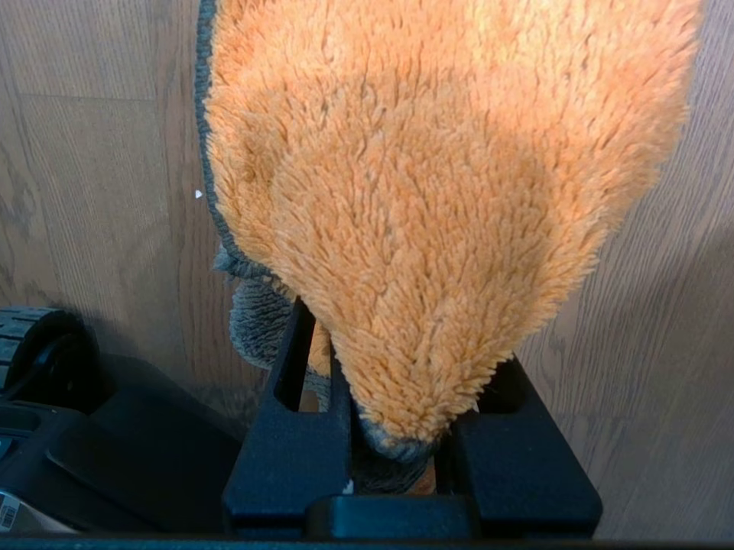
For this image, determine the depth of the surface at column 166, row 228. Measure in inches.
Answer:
18.2
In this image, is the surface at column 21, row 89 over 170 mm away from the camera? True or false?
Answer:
true
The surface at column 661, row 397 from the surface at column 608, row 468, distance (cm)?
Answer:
10.3
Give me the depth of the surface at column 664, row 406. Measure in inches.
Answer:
20.3
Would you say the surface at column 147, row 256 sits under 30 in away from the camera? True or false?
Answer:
true
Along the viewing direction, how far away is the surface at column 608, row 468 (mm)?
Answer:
551
